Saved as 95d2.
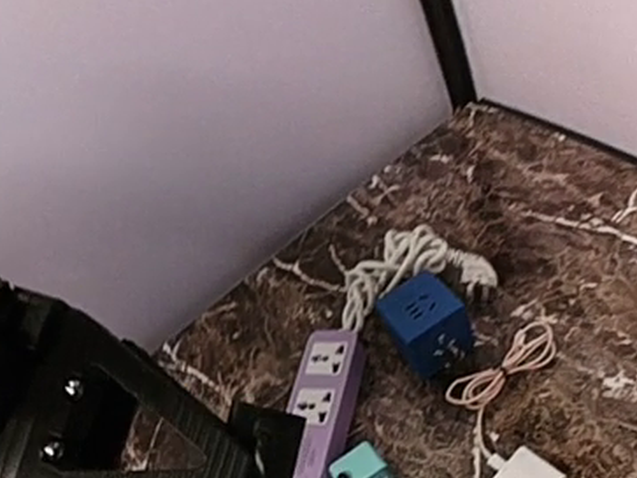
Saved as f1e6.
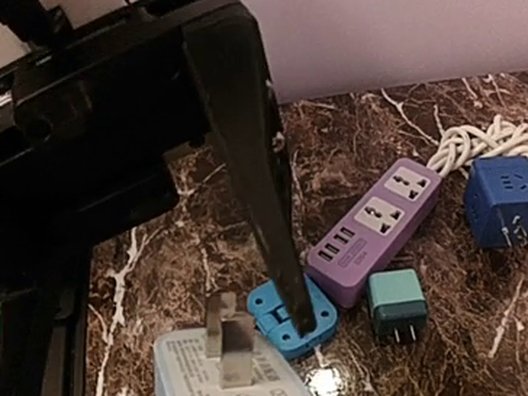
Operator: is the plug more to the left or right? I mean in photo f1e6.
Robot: right
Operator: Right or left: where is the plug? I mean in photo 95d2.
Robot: right
